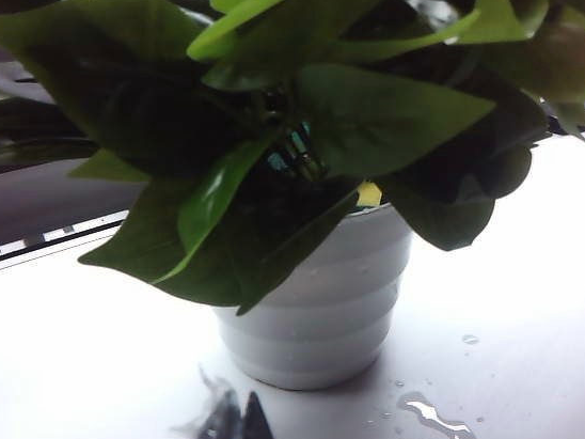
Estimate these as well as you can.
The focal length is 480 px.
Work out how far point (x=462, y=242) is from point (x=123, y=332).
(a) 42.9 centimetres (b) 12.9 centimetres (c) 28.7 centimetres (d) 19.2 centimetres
c
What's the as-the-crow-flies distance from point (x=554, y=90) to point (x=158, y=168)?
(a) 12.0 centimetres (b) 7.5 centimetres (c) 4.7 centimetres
a
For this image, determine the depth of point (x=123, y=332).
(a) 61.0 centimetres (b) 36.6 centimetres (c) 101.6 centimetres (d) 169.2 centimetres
b
